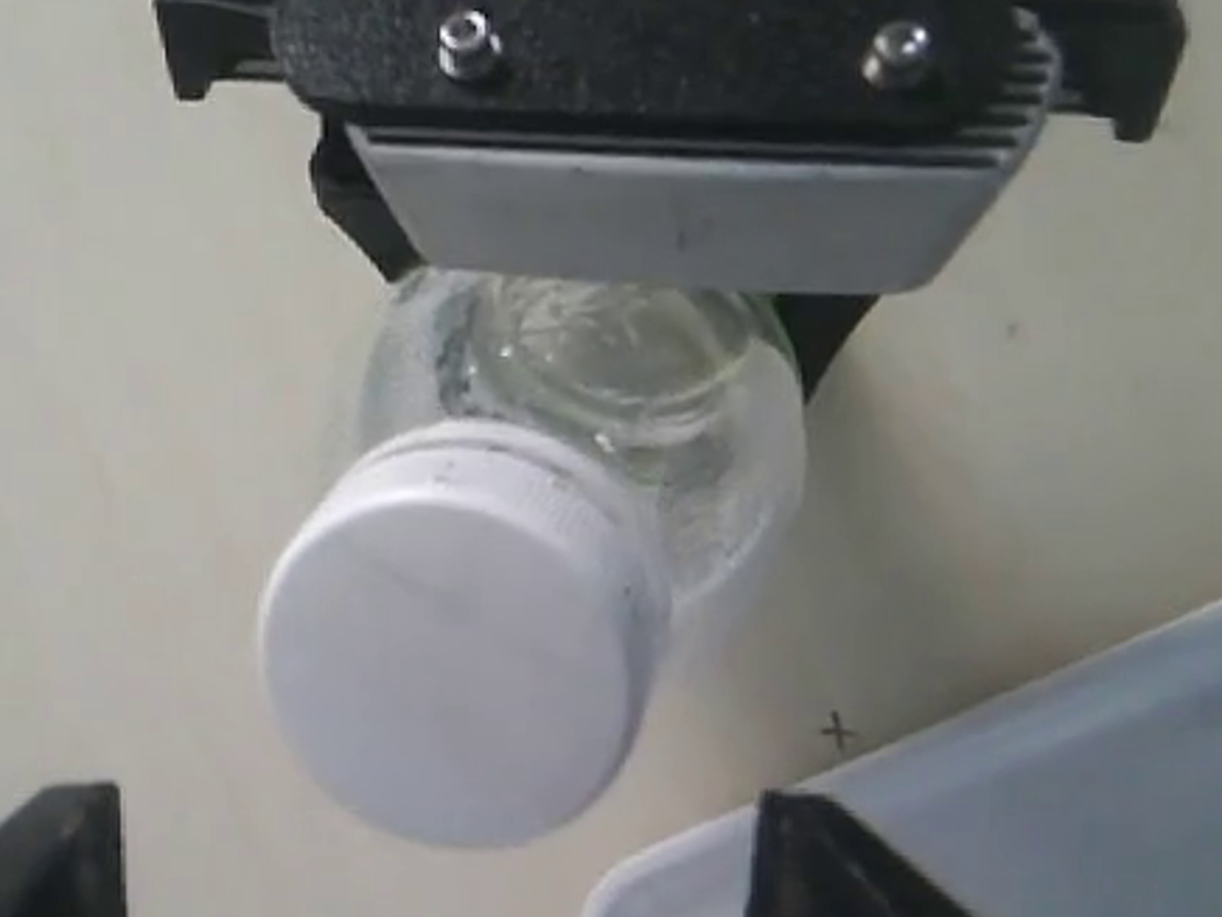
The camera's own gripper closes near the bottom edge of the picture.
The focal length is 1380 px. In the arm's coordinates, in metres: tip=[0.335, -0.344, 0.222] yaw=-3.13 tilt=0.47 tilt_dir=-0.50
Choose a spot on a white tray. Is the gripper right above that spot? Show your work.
White tray: at (1128, 811)
Where the gripper would land: (522, 826)
Gap right in the image ≈ 0.066 m
Gap up in the image ≈ -0.062 m
Image right, in the arm's axes = (cos(yaw), sin(yaw)) = (cos(-3.13), sin(-3.13)) = (-1.000, -0.012)
Image up, in the arm's axes = (-sin(yaw), cos(yaw)) = (0.012, -1.000)
Move = gap right · image right + gap up · image up = 0.066 · (-1.000, -0.012) + (-0.062) · (0.012, -1.000) = (-0.067, 0.061) m
Target = tip + move = (0.335, -0.344) + (-0.067, 0.061) = (0.268, -0.283) m
Distance to move = √((-0.067)² + 0.061²) = 0.091 m
Lined up (within 0.02 m)? 0.091 ≥ 0.02, so no
